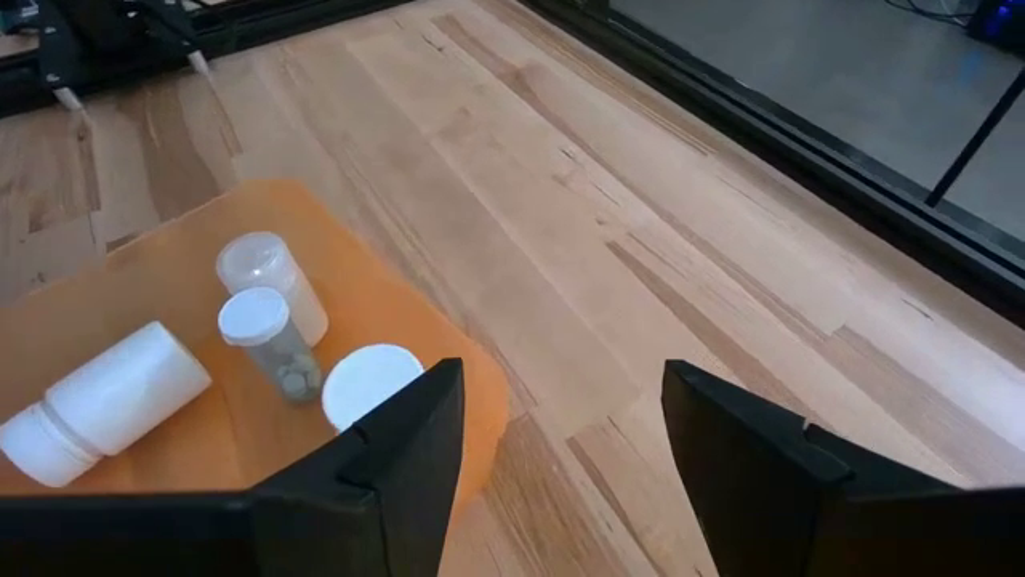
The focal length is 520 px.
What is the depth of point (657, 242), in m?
0.31
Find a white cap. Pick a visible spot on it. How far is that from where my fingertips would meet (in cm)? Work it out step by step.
Where the fingertips would meet: at (573, 380), depth: about 10.9 cm
White cap: at (253, 311), depth: about 21.3 cm
Ahead = object depth - fingertip depth = 21.3 - 10.9 = 10.4 cm
Right of the fingertips: about -12.1 cm
Down from the fingertips: about -1.0 cm
Total distance = sqrt(ahead^2 + right^2 + down^2) = sqrt(10.4^2 + (-12.1)^2 + (-1.0)^2) = 16.0 cm
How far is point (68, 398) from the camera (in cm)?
21.5
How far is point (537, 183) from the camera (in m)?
0.35
